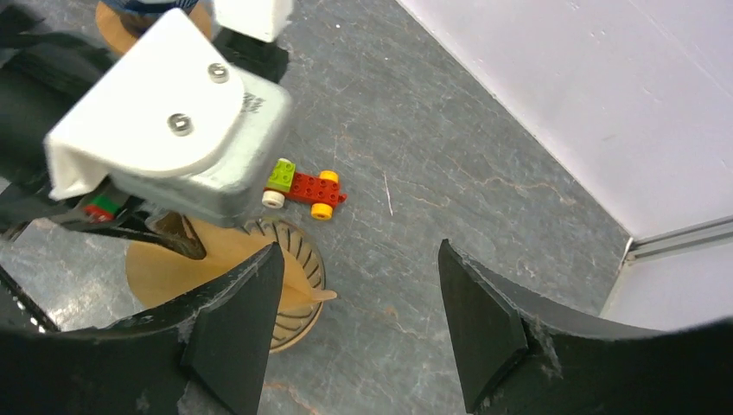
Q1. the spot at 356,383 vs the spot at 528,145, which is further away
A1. spot at 528,145

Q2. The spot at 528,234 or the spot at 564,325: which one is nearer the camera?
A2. spot at 564,325

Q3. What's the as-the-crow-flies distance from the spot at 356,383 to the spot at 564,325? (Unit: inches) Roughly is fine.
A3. 16

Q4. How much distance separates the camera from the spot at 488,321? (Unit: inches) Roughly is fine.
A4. 4

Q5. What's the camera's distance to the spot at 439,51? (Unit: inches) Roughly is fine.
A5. 27

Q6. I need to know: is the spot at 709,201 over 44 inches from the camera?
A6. No

